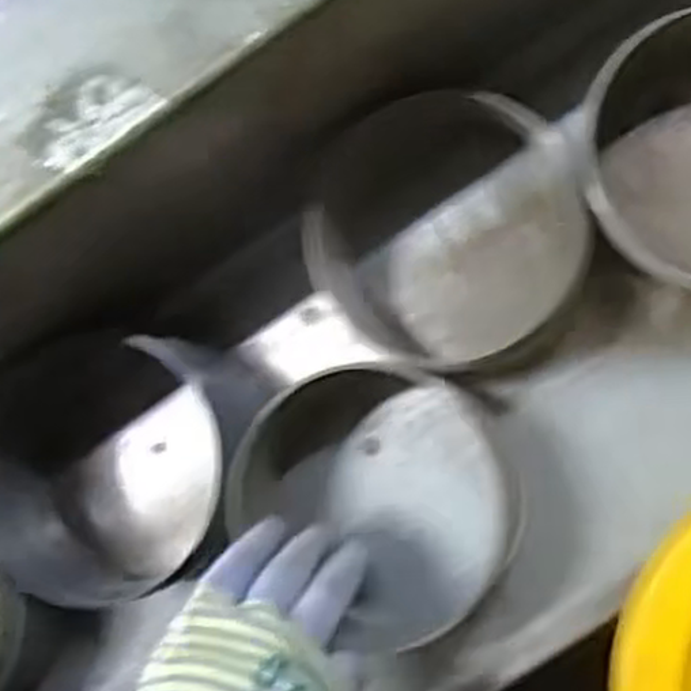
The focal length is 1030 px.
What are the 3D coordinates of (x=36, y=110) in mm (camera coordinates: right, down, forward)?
(-122, -94, 423)

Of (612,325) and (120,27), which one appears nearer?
(120,27)

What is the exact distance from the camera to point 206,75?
400 millimetres

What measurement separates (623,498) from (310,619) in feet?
0.596

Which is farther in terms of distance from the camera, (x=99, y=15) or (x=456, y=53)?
(x=456, y=53)

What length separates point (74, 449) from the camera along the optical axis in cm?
60.6

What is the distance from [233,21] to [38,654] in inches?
14.13

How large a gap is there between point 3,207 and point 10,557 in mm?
218

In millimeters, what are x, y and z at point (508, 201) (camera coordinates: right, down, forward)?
(90, -79, 557)

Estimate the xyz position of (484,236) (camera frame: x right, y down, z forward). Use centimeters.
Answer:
(7.7, -6.1, 56.2)

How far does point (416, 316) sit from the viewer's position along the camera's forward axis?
1.892ft

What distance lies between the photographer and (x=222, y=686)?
437mm

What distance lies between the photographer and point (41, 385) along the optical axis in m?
0.561

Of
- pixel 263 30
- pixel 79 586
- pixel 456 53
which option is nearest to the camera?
pixel 263 30

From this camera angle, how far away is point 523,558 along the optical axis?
54.4cm

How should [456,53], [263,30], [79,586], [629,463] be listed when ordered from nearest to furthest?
[263,30]
[456,53]
[629,463]
[79,586]

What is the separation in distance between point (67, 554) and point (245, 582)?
15.4 cm

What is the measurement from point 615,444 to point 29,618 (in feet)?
1.042

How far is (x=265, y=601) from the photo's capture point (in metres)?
0.463

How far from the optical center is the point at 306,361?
58.1cm

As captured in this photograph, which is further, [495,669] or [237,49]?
[495,669]

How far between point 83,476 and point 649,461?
1.033 ft

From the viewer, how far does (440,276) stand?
57.0 centimetres
